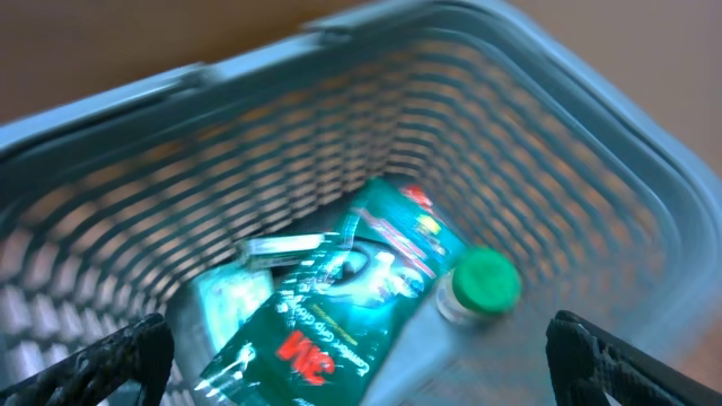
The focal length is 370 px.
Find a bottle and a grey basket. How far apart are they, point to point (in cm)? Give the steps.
Bottle: at (480, 288), depth ≈ 37.9 cm
Grey basket: at (426, 94), depth ≈ 37.5 cm
Difference in the image plane ≈ 20.8 cm
Depth difference = 37.9 − 37.5 = 0.4 cm
Straight-line distance = √(difference in the image plane² + depth difference²) = √(20.8² + 0.4²) = 20.8 cm
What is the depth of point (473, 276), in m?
0.385
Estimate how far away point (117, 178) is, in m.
0.253
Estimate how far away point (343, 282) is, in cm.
40.0
